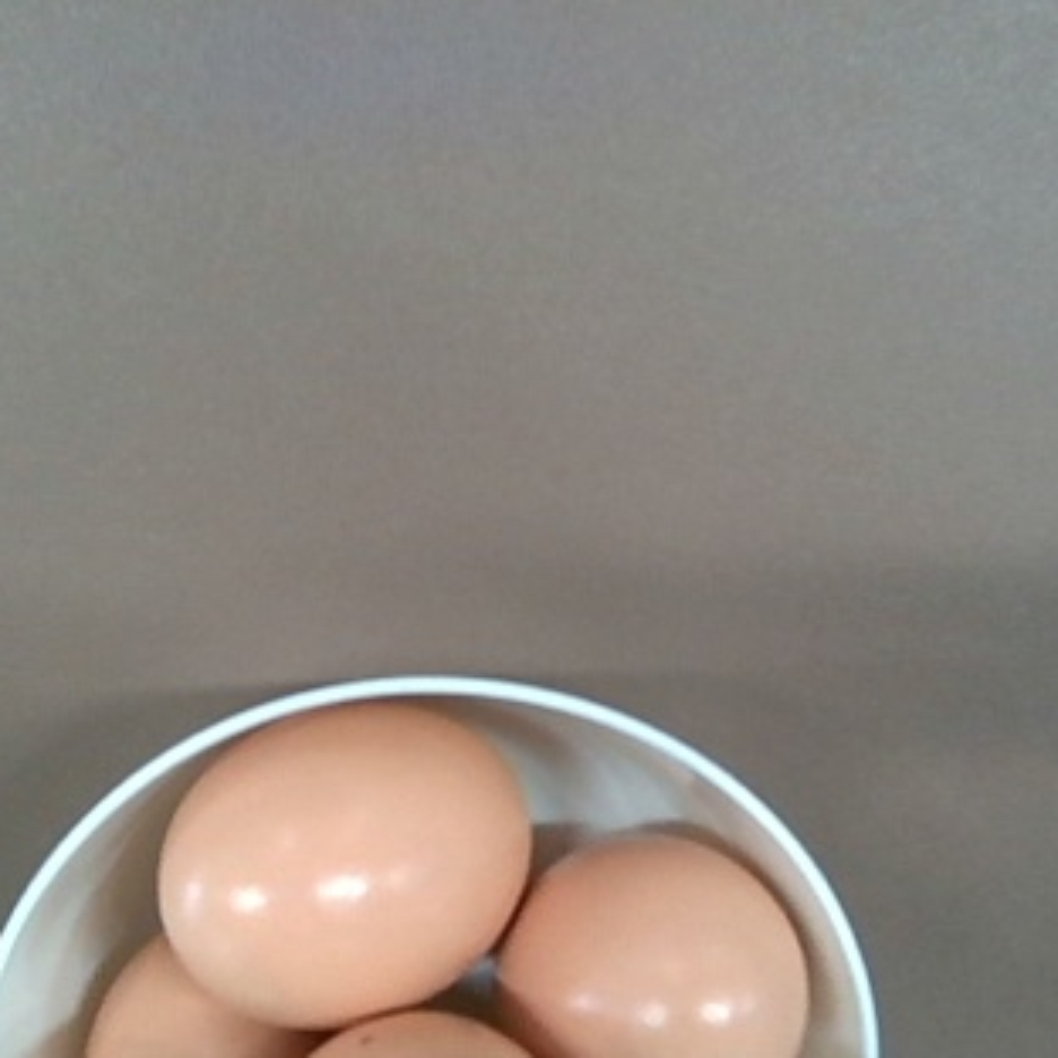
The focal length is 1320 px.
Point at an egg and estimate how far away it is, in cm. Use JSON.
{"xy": [649, 964], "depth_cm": 16.3}
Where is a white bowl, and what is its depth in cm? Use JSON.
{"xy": [605, 771], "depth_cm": 19.0}
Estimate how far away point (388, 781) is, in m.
0.160
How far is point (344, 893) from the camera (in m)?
0.155
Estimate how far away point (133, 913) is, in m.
0.186
